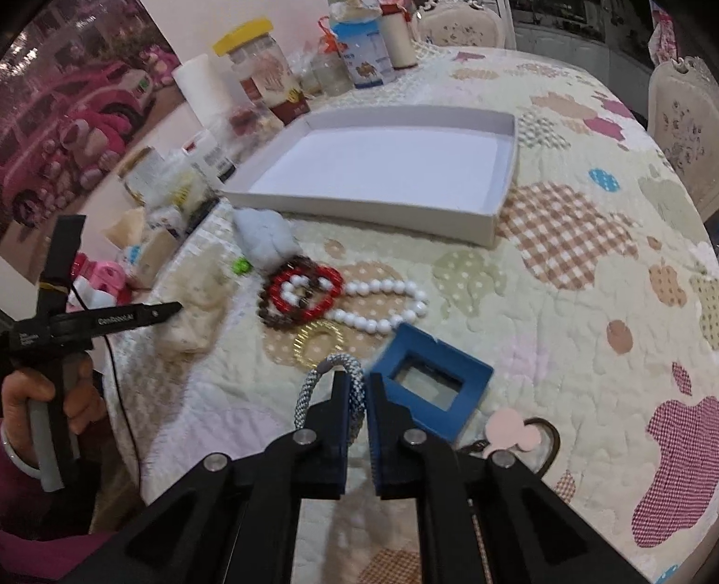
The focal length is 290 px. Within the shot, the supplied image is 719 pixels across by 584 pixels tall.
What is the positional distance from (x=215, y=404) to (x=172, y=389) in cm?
6.6

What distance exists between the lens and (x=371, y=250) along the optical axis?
0.794ft

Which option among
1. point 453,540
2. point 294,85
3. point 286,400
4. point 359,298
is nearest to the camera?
point 453,540

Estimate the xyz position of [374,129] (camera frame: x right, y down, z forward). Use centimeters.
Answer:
(2.3, -23.7, 37.0)

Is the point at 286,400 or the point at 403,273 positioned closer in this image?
the point at 286,400

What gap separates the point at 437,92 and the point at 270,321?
485 mm

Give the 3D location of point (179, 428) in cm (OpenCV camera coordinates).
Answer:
(-16.1, 12.0, 19.8)

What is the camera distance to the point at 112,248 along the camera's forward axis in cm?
36.9

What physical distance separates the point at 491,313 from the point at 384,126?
312 millimetres

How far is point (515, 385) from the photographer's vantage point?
5.92 inches

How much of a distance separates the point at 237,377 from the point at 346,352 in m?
0.096

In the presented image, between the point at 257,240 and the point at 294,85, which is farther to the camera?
the point at 294,85

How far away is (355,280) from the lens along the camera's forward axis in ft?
0.752

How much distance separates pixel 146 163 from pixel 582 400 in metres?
0.589

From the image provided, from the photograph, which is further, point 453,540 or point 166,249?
point 166,249

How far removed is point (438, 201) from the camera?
0.818ft

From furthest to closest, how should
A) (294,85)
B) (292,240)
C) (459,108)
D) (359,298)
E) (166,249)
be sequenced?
1. (294,85)
2. (166,249)
3. (459,108)
4. (292,240)
5. (359,298)

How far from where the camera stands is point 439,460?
60 mm

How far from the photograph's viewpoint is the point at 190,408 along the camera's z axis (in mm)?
207

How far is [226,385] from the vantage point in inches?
8.27

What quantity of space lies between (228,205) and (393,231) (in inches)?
10.30

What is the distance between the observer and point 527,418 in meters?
0.133

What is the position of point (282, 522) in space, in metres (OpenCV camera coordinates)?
(-0.015, 0.046, 0.042)
